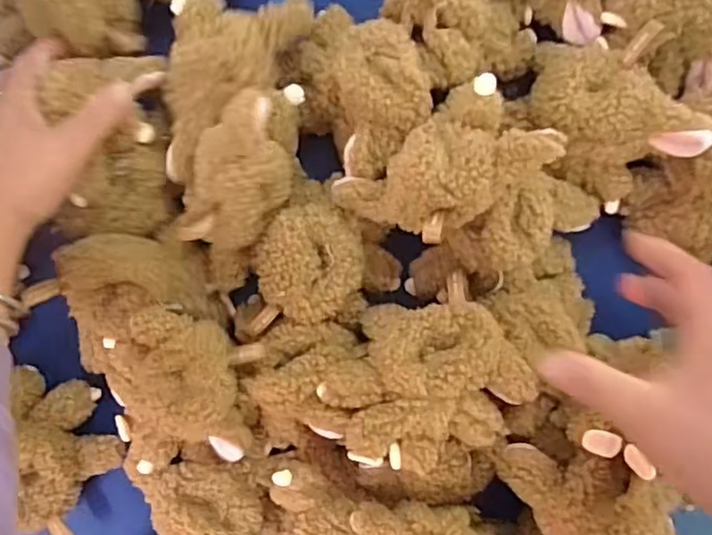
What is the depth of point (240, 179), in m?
0.383
